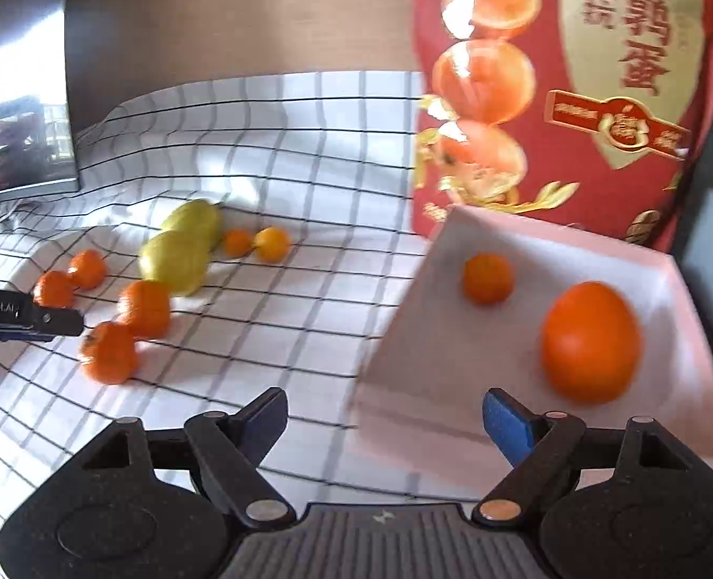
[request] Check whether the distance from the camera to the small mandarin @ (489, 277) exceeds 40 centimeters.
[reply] no
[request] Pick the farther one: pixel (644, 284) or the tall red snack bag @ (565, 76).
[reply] pixel (644, 284)
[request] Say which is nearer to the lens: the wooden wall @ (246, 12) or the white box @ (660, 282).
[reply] white box
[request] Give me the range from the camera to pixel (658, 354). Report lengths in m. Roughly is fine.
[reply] 0.23
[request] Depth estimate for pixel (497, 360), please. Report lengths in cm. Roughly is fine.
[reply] 26
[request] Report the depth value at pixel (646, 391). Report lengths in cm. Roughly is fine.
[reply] 22
